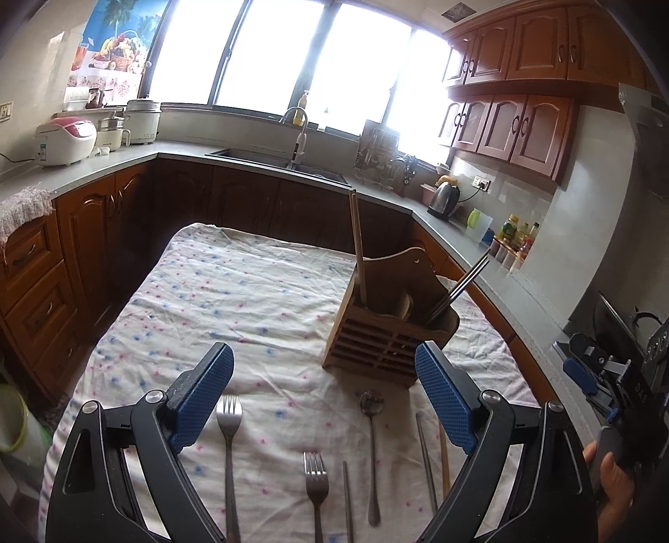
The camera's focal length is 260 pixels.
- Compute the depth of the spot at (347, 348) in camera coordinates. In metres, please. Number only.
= 0.33
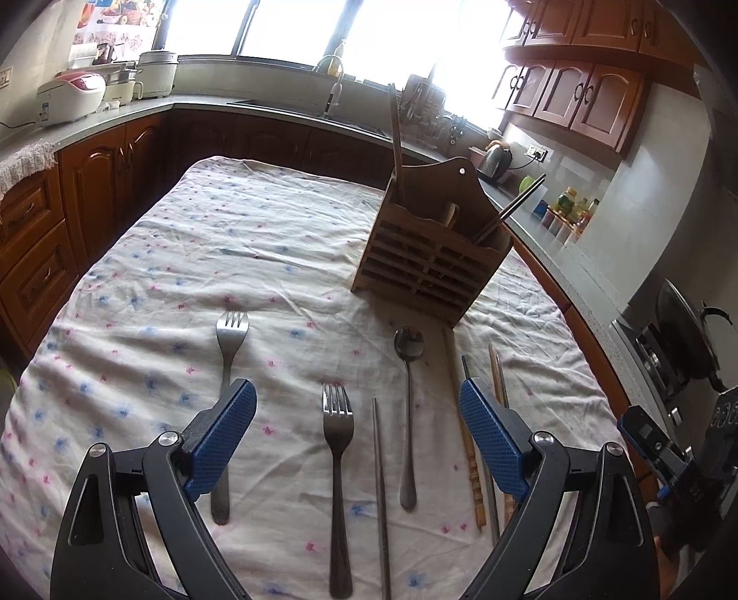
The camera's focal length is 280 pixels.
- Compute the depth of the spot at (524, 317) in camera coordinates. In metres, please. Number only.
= 0.43
